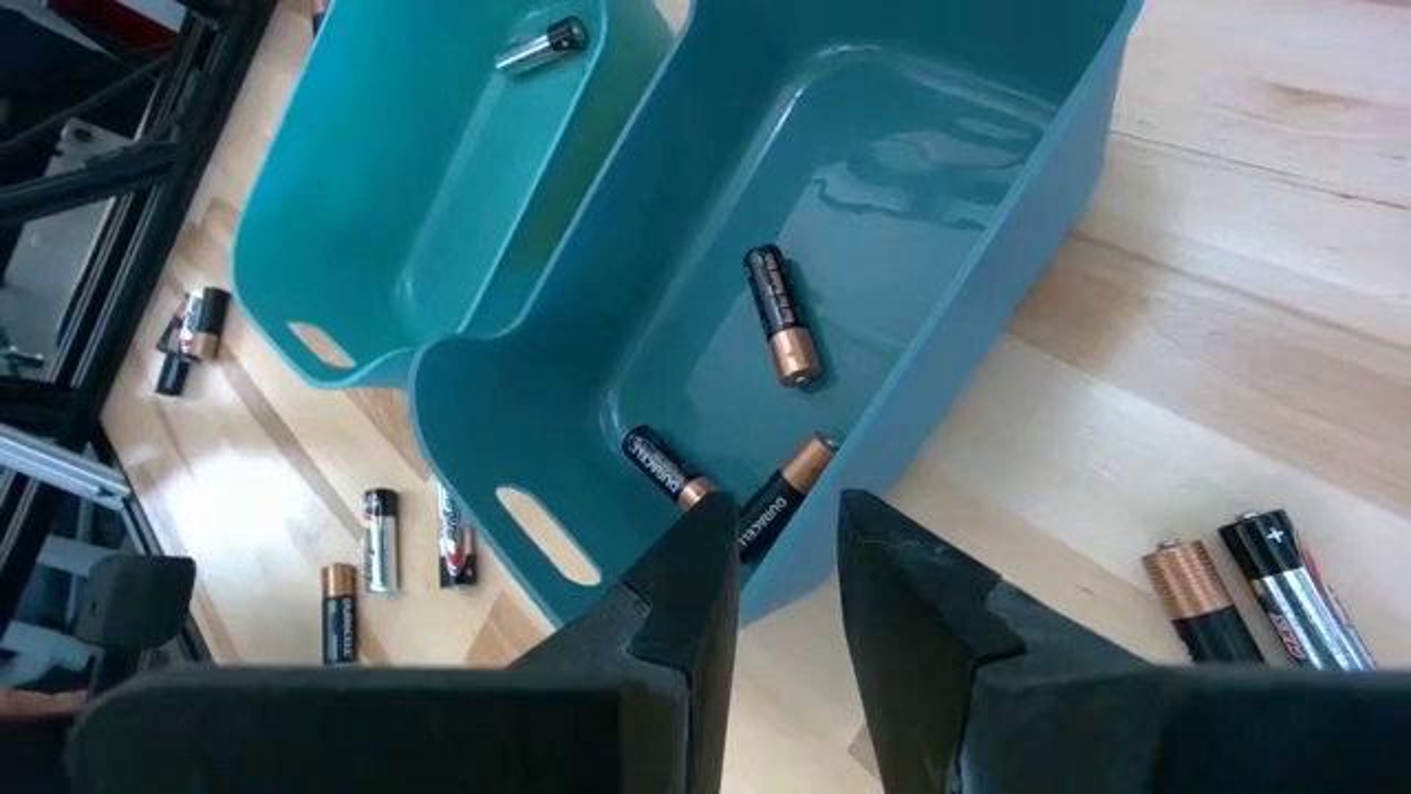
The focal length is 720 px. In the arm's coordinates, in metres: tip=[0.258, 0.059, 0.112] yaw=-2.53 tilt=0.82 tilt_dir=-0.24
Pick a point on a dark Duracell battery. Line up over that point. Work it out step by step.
Dark Duracell battery: at (649, 453)
Going straight down, the gripper lands at: (988, 544)
Offset right in the image ≈ -0.108 m
Offset up in the image ≈ 0.033 m
Image right, in the arm's axes = (cos(yaw), sin(yaw)) = (cos(-2.53), sin(-2.53)) = (-0.819, -0.574)
Image up, in the arm's axes = (-sin(yaw), cos(yaw)) = (0.574, -0.819)
Move = offset right × image right + offset up × image up = -0.108 × (-0.819, -0.574) + 0.033 × (0.574, -0.819) = (0.107, 0.035) m
Goal = tip + move = (0.258, 0.059) + (0.107, 0.035) = (0.365, 0.094) m
Distance to move = √(0.107² + 0.035²) = 0.113 m
Lined up before moving (within 0.02 m)? 0.113 ≥ 0.02, so no
